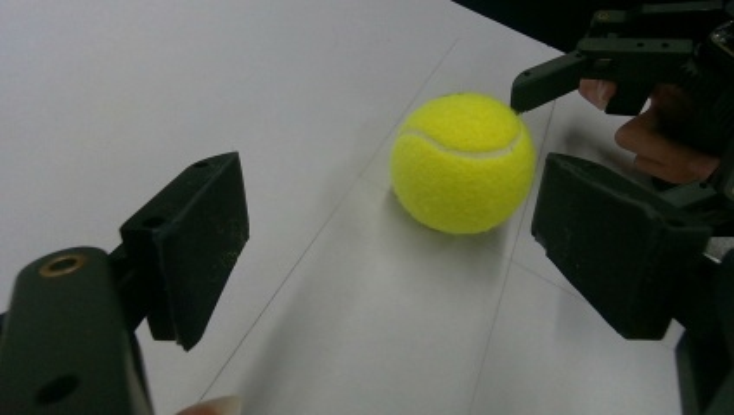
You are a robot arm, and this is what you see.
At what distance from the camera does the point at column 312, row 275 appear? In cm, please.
about 16.7 cm
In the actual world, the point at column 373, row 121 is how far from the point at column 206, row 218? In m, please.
about 0.167 m
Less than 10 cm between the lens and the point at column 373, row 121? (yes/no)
no
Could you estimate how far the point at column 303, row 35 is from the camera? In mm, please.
about 269 mm
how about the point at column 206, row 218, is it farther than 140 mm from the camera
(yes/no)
no
